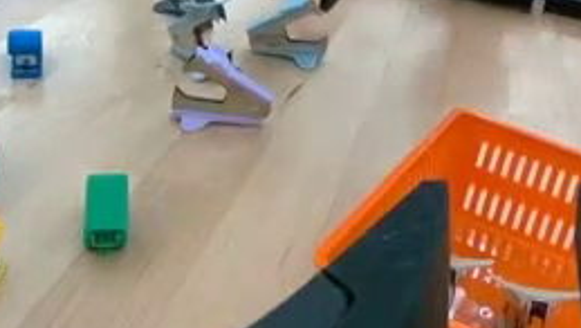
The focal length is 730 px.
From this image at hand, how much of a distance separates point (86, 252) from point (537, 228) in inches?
8.34

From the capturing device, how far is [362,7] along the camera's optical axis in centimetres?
63.4

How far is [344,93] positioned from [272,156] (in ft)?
0.320

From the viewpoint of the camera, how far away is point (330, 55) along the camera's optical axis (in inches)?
21.28

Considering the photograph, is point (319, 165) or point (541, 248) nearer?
point (541, 248)

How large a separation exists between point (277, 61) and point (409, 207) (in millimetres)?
438

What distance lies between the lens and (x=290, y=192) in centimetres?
39.2

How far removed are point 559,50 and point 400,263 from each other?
1.919ft

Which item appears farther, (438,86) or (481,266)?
(438,86)

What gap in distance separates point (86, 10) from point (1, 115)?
15.5 cm

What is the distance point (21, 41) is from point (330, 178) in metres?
0.199

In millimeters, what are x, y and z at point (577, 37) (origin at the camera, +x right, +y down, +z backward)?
(268, -118, -638)

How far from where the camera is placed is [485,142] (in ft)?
1.203

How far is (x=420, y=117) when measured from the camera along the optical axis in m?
0.475

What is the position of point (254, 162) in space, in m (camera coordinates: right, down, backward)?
(-0.017, -0.001, -0.413)

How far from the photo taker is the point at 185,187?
388 mm

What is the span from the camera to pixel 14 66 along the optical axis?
0.459m

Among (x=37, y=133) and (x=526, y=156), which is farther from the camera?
(x=37, y=133)

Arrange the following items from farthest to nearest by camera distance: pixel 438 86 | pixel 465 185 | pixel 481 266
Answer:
1. pixel 438 86
2. pixel 465 185
3. pixel 481 266

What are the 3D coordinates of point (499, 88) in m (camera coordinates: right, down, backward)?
(0.156, -0.056, -0.525)

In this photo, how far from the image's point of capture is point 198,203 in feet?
1.241

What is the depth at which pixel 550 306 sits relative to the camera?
1.066 feet

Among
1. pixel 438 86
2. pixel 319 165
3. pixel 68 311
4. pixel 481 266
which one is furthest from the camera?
pixel 438 86
